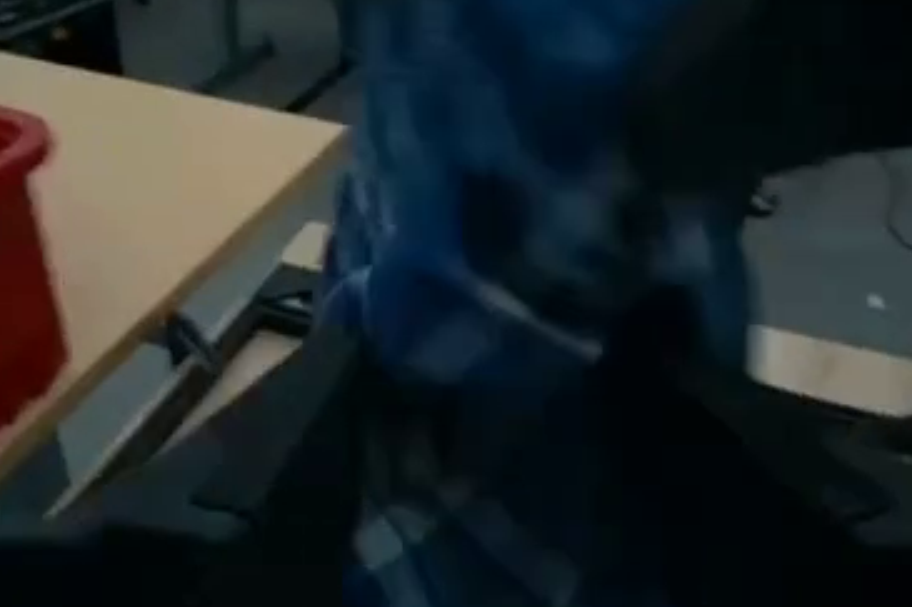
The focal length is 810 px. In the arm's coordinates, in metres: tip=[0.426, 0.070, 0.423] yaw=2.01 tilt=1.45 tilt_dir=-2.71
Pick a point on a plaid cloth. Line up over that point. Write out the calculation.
Plaid cloth: pixel (523, 191)
Spot straight below the gripper: (503, 363)
Error right in the picture ≈ -0.001 m
Error up in the picture ≈ -0.004 m
Picture right, in the arm's axes = (cos(yaw), sin(yaw)) = (cos(2.01), sin(2.01)) = (-0.425, 0.905)
Picture up, in the arm's axes = (-sin(yaw), cos(yaw)) = (-0.905, -0.425)
Move = error right · picture right + error up · picture up = -0.001 · (-0.425, 0.905) + (-0.004) · (-0.905, -0.425) = (0.004, 0.001) m
New position = tip + move = (0.426, 0.070) + (0.004, 0.001) = (0.430, 0.071) m
Distance to move = √(0.004² + 0.001²) = 0.004 m
Already lined up (within 0.02 m)? 0.004 < 0.02, so yes
